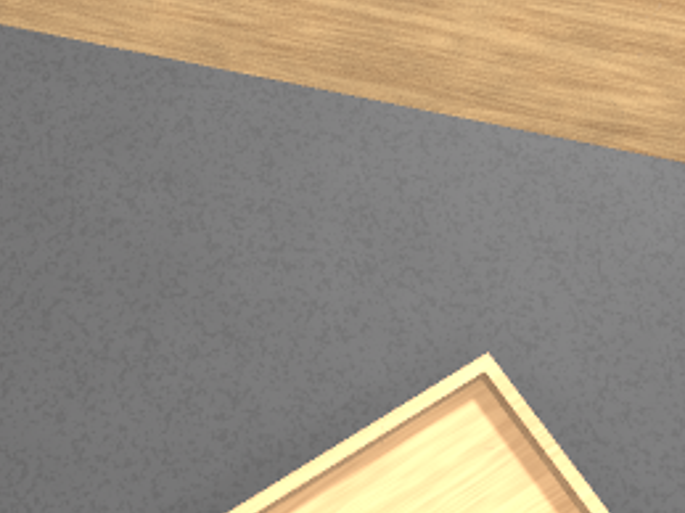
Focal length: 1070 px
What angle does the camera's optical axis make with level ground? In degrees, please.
63
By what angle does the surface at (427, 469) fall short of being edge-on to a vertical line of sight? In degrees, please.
90
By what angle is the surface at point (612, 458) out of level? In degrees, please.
0
